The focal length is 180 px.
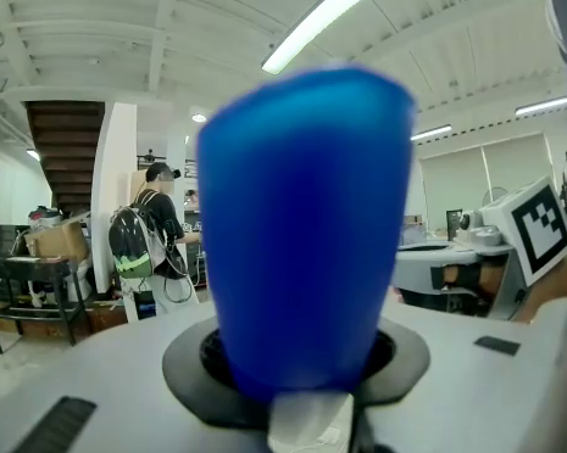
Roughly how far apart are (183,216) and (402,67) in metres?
3.09

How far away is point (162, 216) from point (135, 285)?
0.76m

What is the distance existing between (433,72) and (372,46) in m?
0.97

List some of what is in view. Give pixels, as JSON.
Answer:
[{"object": "bottle", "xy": [304, 228]}]

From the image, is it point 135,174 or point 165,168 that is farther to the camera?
point 135,174

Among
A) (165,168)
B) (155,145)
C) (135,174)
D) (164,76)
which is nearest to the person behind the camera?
(165,168)

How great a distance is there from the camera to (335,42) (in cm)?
122.4

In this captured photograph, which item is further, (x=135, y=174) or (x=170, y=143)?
(x=135, y=174)

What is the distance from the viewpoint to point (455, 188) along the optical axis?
3242 millimetres

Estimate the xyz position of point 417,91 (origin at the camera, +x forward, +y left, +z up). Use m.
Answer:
(1.795, -1.908, 1.875)

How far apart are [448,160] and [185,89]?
543.2 cm

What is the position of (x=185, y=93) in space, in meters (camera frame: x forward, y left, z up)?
(1.778, 1.245, 1.616)

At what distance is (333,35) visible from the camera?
3.774 feet

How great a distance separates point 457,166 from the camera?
10.174ft

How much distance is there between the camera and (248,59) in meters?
1.46

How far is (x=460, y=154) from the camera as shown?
299.3 cm

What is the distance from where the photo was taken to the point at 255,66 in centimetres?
158.0

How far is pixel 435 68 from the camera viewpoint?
4.229ft
